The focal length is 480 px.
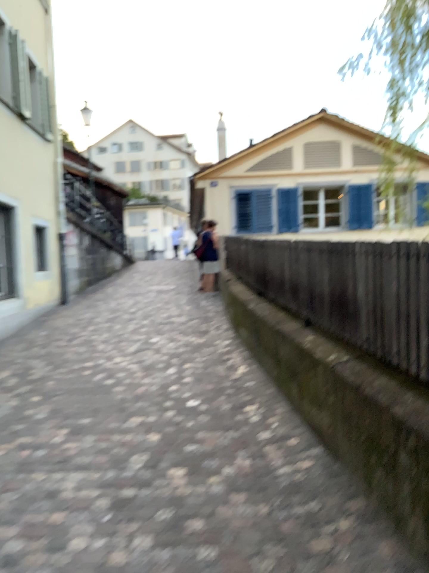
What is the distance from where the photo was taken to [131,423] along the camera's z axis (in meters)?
3.46

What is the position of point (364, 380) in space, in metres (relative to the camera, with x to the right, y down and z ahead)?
(0.75, 0.50, 2.38)

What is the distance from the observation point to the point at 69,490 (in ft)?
8.43

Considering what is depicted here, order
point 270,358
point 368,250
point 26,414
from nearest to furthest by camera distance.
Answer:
point 368,250 < point 26,414 < point 270,358

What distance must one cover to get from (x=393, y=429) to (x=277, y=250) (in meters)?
2.48

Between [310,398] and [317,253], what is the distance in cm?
98

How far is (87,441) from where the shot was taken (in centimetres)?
316

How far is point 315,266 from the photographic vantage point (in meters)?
3.38

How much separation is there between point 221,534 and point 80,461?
1083mm

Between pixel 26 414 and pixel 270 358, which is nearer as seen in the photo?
pixel 26 414

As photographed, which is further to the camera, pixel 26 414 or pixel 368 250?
pixel 26 414

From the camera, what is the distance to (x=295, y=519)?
2301 mm

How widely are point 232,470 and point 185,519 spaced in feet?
1.73

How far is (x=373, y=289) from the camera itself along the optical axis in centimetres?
243

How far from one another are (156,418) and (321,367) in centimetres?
133

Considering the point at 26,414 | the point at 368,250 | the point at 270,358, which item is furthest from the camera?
the point at 270,358

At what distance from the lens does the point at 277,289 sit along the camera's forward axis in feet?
15.1

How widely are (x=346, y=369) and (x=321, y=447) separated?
64 cm

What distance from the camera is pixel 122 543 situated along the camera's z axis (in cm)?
214

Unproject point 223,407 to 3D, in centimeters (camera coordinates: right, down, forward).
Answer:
(8, 99, 374)

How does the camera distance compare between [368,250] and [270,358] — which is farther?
[270,358]

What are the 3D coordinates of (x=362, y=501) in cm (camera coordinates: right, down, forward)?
(73, 108, 235)

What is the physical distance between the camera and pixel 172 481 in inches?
105
